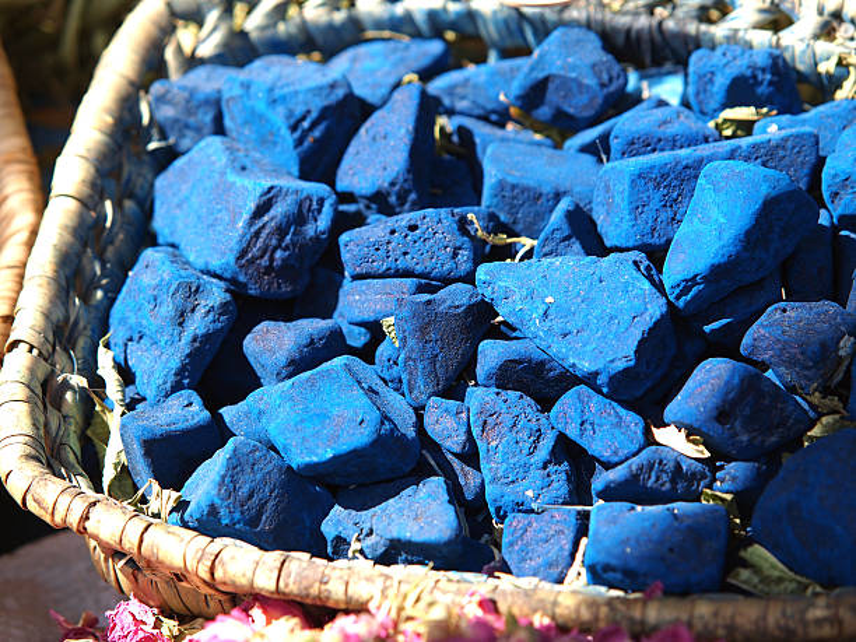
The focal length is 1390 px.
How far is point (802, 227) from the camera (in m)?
0.364
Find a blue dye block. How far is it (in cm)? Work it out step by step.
Location: (676, 176)
Opposite edges: (592, 216), (816, 137)
Apparent size = √((816 − 592)² + (216 − 137)²) = 238 px
Physical size ≈ 6.5 cm
Depth = focal length × physical size ÷ apparent size = 1390 × 6.5 ÷ 238 = 38.0 cm
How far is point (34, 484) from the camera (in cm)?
35.5
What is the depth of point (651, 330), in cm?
35.6
